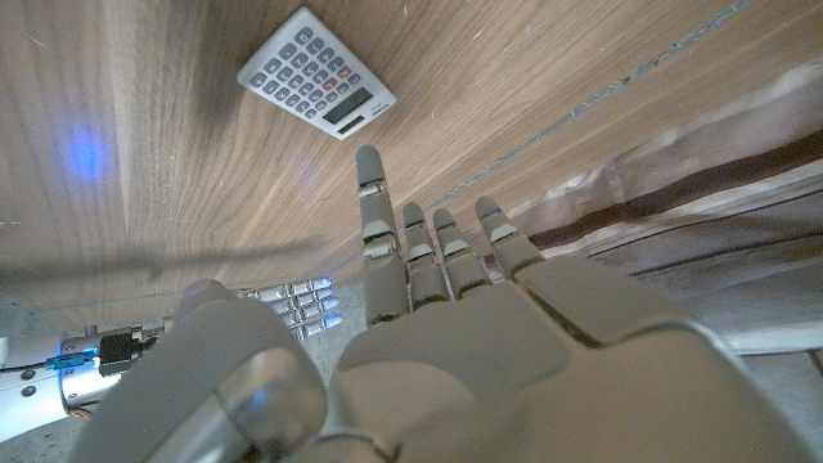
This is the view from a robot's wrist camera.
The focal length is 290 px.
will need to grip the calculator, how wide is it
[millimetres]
52

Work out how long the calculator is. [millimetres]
81

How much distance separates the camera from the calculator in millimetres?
161

